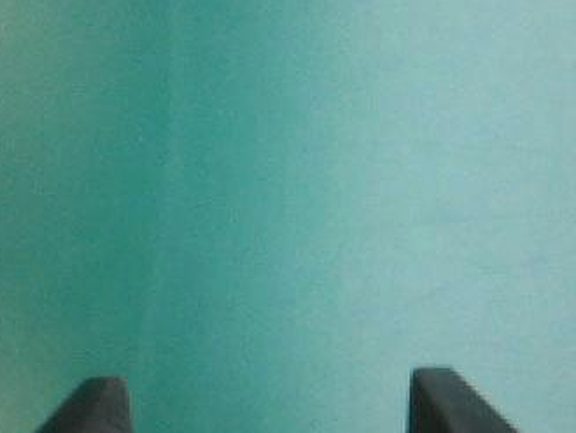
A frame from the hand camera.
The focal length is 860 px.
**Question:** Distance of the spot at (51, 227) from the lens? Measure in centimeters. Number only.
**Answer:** 31.0

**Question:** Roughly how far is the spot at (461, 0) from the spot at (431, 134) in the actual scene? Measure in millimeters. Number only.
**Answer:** 57

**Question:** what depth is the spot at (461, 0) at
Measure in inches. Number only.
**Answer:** 13.4

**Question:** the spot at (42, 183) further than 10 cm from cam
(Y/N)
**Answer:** Y.

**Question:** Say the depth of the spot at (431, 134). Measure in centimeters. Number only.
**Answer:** 32.5

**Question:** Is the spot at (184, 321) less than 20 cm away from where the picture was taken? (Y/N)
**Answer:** N.

